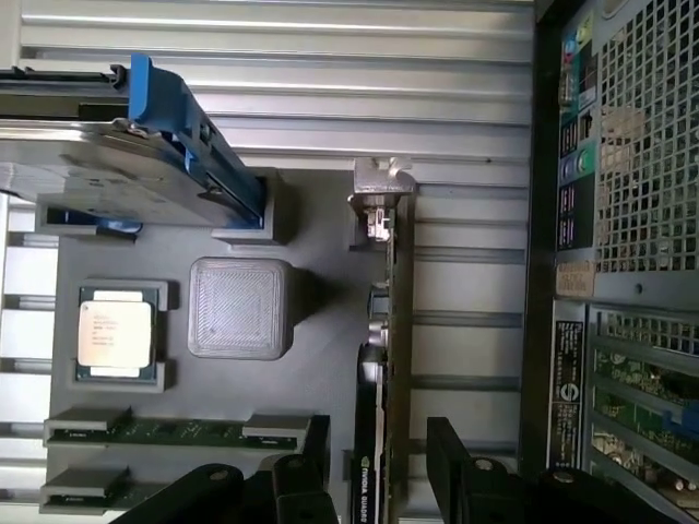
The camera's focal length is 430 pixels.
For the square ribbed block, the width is 28 millimetres.
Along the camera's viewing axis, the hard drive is 133 millimetres out.
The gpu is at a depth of 181 millimetres.
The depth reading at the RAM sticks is 240 millimetres.
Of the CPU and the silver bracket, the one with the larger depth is the CPU.
